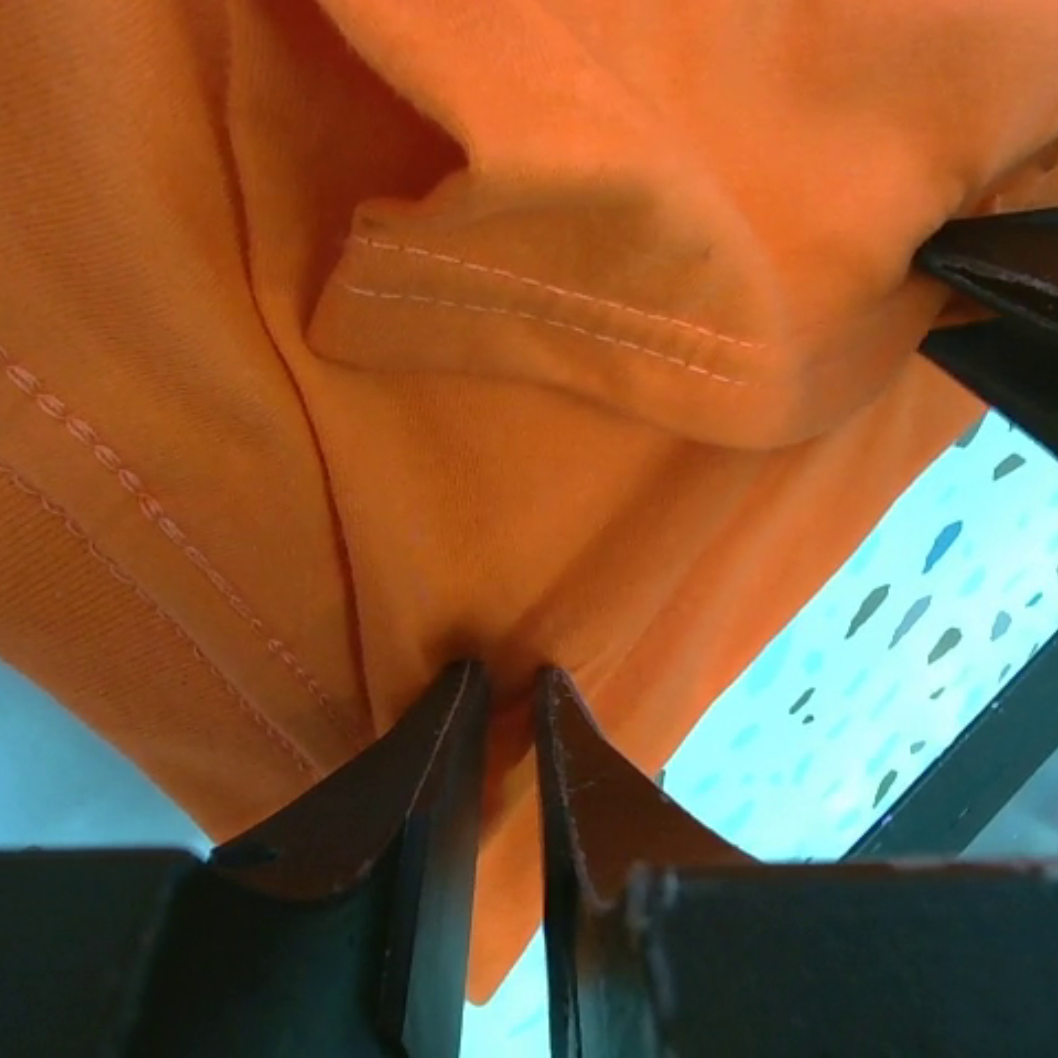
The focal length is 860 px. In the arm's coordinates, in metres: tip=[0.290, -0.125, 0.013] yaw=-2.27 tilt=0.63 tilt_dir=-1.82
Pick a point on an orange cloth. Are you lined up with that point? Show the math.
Orange cloth: at (303, 353)
Going straight down, the gripper lands at: (506, 677)
Error right in the image ~ -0.025 m
Error up in the image ~ 0.062 m
Image right, in the arm's axes = (cos(yaw), sin(yaw)) = (cos(-2.27), sin(-2.27)) = (-0.644, -0.765)
Image up, in the arm's axes = (-sin(yaw), cos(yaw)) = (0.765, -0.644)
Move = error right * image right + error up * image up = -0.025 * (-0.644, -0.765) + 0.062 * (0.765, -0.644) = (0.064, -0.021) m
Goal = tip + move = (0.290, -0.125) + (0.064, -0.021) = (0.354, -0.146) m
Length of the move = sqrt(0.064**2 + (-0.021)**2) = 0.067 m
Lined up (within 0.02 m)? 0.067 >= 0.02, so no
